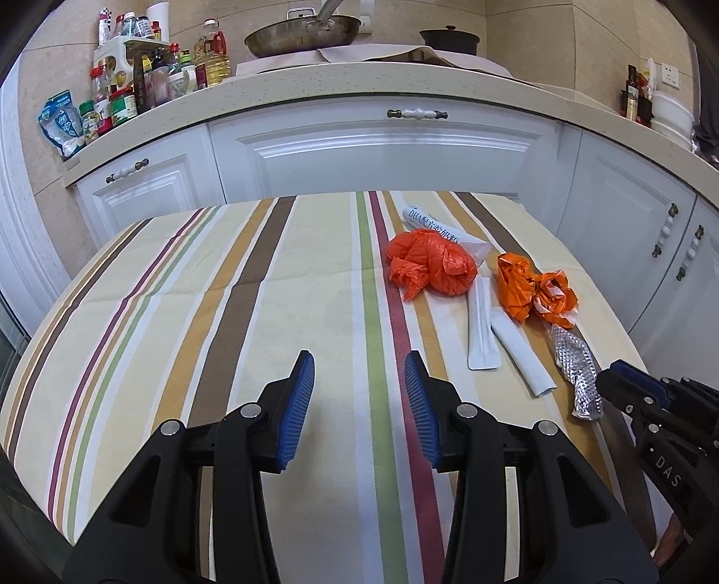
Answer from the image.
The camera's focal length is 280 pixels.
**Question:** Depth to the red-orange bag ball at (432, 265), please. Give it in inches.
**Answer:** Approx. 8.5 in.

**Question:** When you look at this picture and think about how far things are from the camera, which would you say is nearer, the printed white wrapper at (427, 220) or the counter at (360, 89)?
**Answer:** The printed white wrapper.

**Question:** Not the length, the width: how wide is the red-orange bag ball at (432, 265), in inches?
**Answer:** Approx. 2.7 in.

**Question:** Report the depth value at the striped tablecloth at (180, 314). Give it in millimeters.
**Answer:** Approx. 227 mm.

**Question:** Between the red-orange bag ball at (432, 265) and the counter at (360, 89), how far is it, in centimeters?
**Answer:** Approx. 37.2 cm.

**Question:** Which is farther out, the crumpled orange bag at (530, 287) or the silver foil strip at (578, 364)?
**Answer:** The crumpled orange bag.

